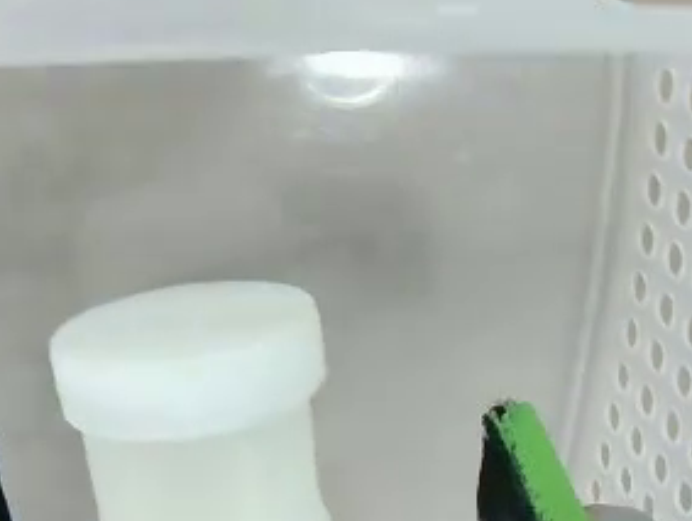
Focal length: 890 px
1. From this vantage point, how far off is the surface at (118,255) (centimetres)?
18.8 cm
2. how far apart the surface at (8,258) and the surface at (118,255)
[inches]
1.0 in
